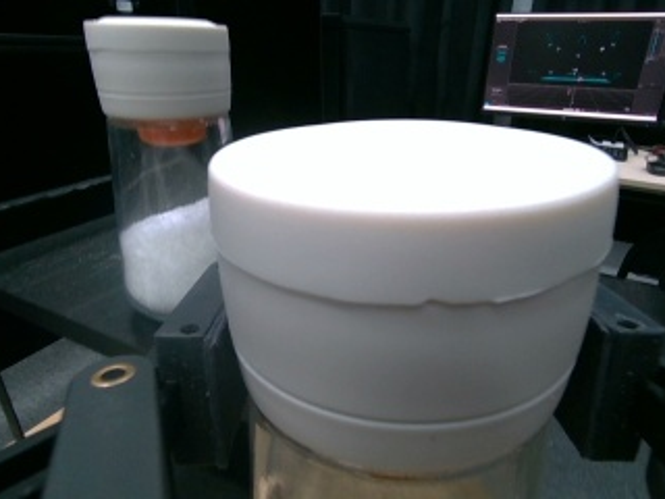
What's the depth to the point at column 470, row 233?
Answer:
Estimated at 1.8 inches.
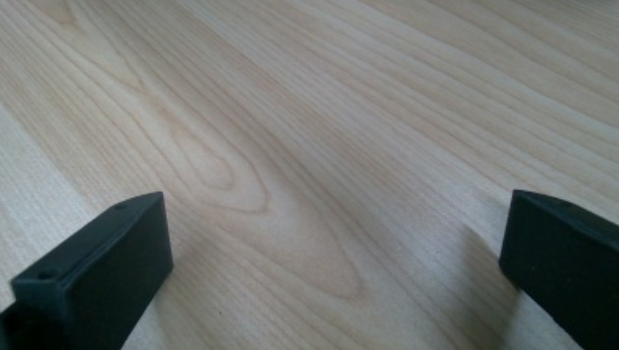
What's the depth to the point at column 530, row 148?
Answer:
Estimated at 6.0 inches.
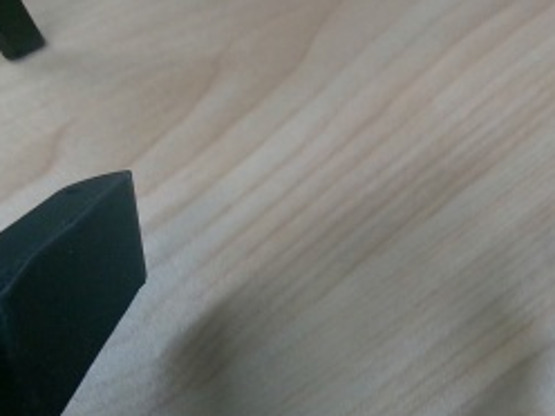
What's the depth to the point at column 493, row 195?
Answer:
Estimated at 6.4 inches.
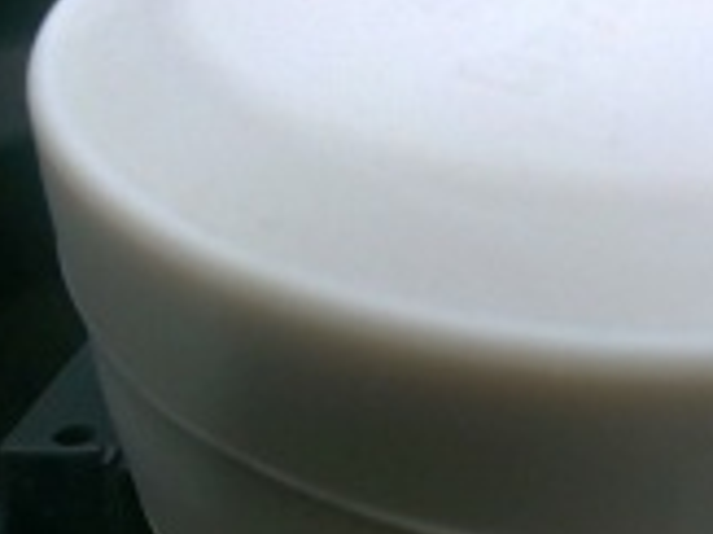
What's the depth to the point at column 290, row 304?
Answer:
Estimated at 1.9 inches.
